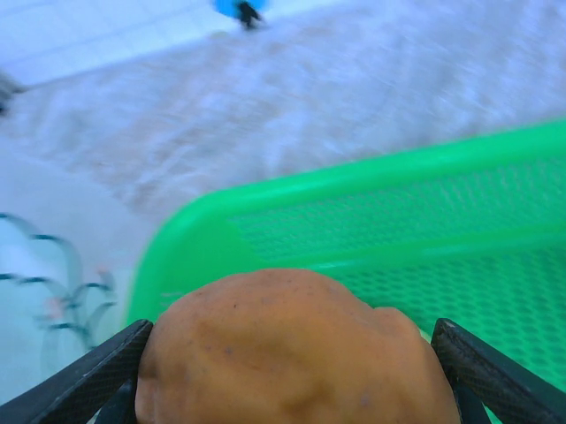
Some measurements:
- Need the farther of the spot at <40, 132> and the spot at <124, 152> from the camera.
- the spot at <40, 132>
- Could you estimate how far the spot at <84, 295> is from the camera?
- About 39.6 cm from the camera.
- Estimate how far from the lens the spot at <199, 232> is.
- Maybe 26.9 cm.
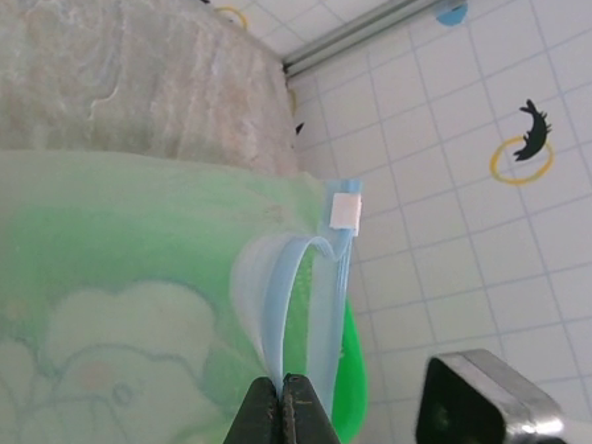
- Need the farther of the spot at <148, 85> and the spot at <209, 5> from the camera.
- the spot at <209, 5>
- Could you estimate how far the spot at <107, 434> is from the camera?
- About 26.2 cm from the camera.
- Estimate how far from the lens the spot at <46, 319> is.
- Maybe 27.9 cm.
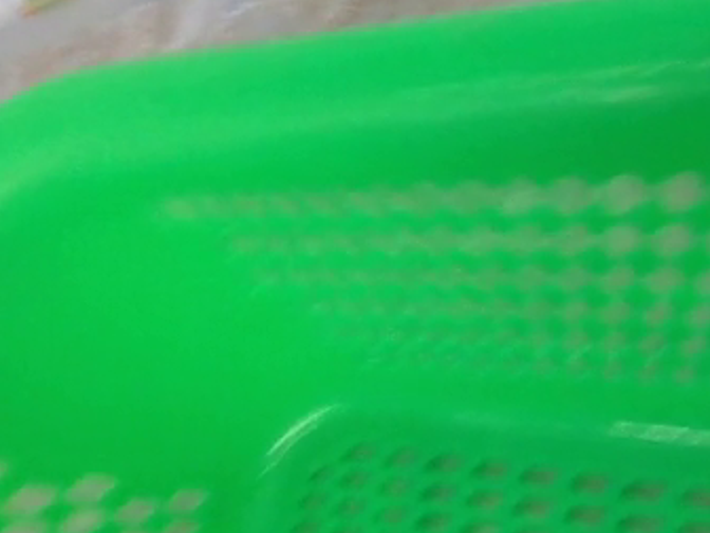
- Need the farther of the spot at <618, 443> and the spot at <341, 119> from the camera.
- the spot at <618, 443>
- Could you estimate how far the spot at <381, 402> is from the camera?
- About 19.4 cm from the camera.
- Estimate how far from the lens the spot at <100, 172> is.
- Maybe 14.0 cm.
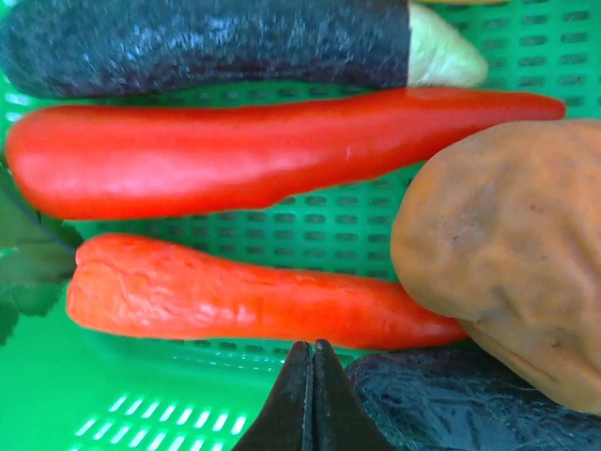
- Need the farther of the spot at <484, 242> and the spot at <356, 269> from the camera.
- the spot at <356, 269>
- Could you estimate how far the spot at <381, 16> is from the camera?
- About 10.2 cm from the camera.
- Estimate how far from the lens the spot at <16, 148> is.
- Maybe 11.3 cm.
